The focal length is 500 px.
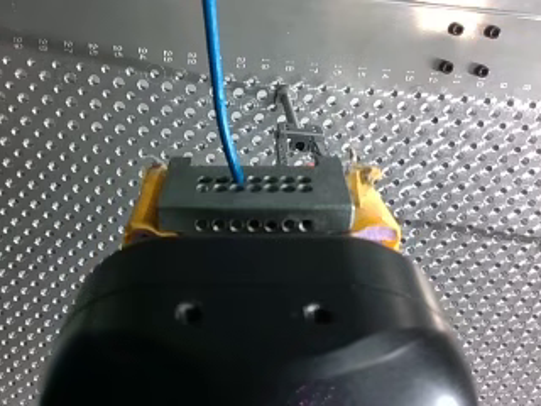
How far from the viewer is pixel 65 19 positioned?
1.290ft

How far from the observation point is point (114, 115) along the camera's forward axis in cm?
43.0

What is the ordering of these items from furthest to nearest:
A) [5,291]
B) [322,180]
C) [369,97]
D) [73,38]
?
[5,291] > [369,97] > [73,38] > [322,180]

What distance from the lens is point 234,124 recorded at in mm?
439

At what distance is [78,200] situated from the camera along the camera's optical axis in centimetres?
46.3

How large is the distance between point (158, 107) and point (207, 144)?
0.053 m

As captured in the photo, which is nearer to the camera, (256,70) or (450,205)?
(256,70)

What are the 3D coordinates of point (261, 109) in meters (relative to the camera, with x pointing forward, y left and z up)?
(0.435, 0.008, 0.080)

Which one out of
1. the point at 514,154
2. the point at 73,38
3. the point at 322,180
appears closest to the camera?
the point at 322,180

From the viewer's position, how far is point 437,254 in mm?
511

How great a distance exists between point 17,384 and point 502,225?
0.547m

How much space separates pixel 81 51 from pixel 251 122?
0.150 metres

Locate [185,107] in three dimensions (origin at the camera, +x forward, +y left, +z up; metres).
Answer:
(0.430, 0.073, 0.082)

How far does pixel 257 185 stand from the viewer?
11.8 centimetres

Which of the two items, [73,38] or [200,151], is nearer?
[73,38]

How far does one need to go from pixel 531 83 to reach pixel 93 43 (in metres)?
0.362

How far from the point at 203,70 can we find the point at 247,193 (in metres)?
0.325

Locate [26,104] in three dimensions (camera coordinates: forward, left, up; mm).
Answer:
(421, 207, 84)

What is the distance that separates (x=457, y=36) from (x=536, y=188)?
16.7 centimetres

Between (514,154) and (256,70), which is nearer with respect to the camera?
(256,70)

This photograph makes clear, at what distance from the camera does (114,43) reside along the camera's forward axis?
1.323 ft

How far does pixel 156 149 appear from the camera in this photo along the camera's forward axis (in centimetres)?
44.6

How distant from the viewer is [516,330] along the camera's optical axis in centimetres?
56.0
